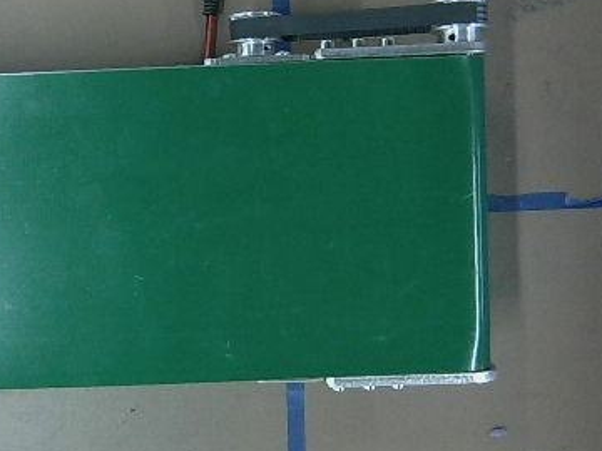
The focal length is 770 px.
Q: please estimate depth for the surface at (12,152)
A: About 357 millimetres.
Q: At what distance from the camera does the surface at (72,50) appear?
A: About 413 millimetres.
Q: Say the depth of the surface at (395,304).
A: About 377 millimetres.
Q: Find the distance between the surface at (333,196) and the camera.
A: About 370 millimetres.
